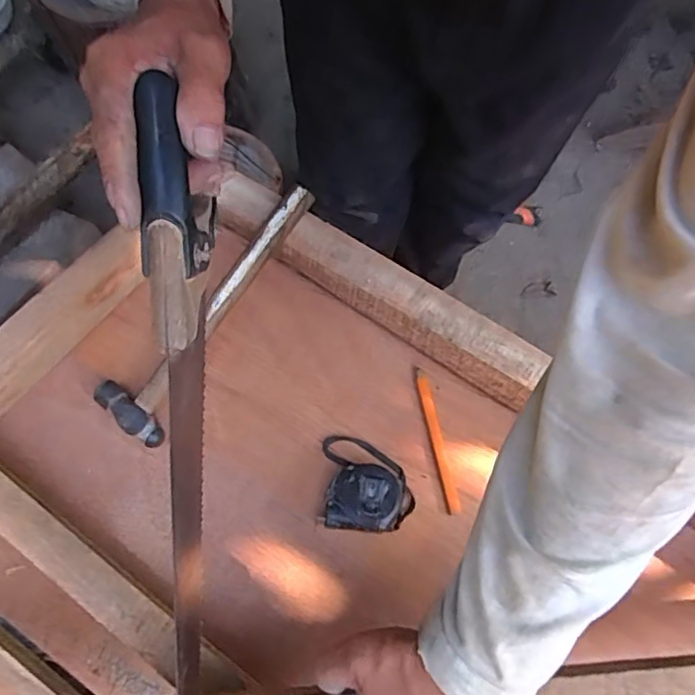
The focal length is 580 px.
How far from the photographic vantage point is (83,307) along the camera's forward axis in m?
0.547

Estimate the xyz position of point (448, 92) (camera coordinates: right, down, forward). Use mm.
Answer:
(98, -253, 582)

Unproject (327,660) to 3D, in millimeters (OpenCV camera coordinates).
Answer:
(-14, 202, 372)

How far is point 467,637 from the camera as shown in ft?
1.092

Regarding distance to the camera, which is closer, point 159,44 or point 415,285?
point 159,44

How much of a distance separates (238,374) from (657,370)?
1.325ft

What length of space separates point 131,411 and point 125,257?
158mm

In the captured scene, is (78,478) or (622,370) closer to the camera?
(622,370)

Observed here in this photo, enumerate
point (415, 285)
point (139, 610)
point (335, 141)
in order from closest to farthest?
1. point (139, 610)
2. point (415, 285)
3. point (335, 141)

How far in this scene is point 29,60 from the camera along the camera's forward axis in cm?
121.2

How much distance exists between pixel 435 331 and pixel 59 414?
0.370m

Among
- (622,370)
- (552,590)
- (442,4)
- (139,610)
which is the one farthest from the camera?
(442,4)

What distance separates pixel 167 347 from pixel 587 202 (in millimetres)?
1153

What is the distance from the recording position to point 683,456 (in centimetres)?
26.6

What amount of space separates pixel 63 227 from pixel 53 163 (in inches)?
4.45

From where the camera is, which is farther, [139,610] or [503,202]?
[503,202]

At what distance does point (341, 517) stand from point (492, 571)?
20.0 cm

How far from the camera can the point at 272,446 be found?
55.6cm

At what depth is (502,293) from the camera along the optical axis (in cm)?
114.5

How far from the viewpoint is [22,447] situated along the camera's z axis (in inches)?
20.61

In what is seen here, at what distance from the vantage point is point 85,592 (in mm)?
429

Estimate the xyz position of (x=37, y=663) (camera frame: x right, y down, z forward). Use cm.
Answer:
(-41.0, 41.7, 73.7)

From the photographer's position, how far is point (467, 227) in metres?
0.806
